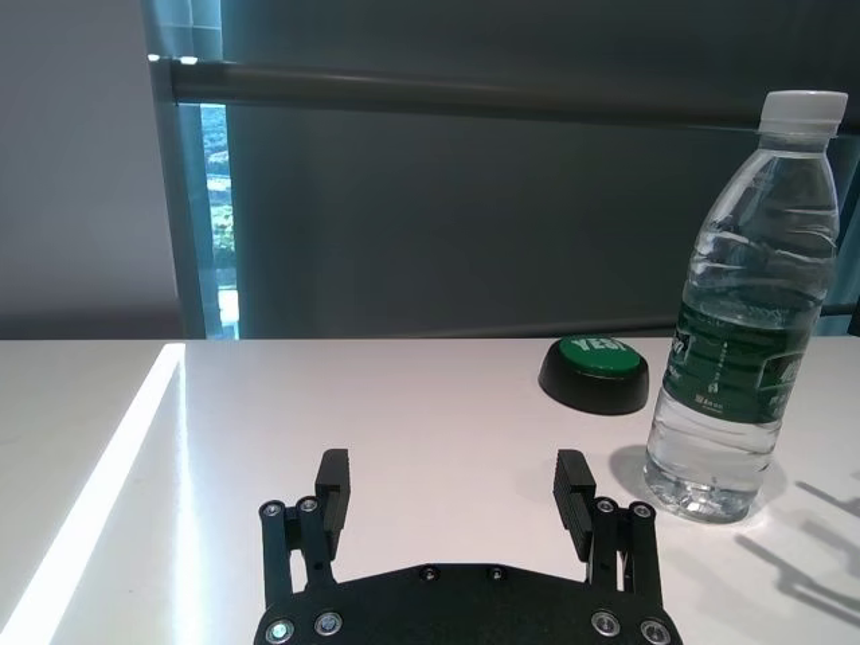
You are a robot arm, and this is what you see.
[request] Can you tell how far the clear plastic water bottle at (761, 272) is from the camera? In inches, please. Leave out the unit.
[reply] 9.7
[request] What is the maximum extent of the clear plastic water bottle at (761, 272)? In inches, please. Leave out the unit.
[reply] 8.9
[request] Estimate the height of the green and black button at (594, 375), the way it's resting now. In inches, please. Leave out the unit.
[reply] 1.6
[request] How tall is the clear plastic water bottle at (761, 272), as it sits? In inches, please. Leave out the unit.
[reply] 8.7
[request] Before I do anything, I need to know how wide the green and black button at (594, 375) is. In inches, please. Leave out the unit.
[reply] 3.2
